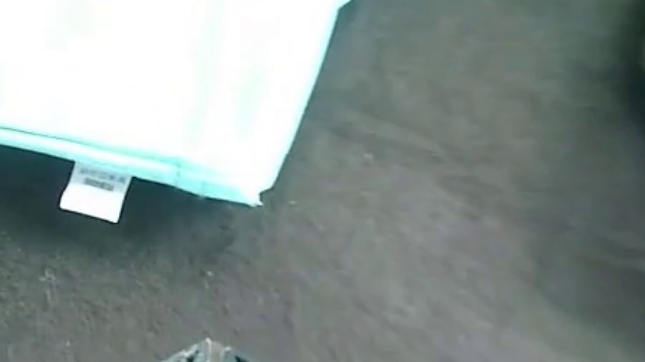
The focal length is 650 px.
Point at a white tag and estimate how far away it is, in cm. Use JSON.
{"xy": [99, 193], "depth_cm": 17.5}
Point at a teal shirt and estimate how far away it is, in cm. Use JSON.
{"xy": [79, 26], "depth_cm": 16.6}
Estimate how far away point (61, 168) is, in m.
0.172
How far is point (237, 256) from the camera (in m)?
0.176
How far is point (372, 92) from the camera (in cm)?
18.0
